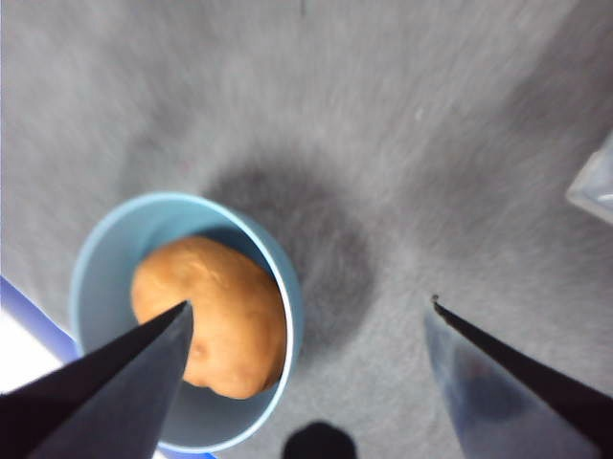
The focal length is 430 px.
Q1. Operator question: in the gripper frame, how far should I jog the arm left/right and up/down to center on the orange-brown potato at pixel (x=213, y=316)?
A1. Go 4.5 cm left and 3.5 cm down.

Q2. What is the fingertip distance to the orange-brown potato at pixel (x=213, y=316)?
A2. It measures 7.7 cm.

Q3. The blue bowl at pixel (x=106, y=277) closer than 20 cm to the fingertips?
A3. yes

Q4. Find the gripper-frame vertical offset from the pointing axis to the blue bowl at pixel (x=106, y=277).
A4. Shift 3.5 cm down.

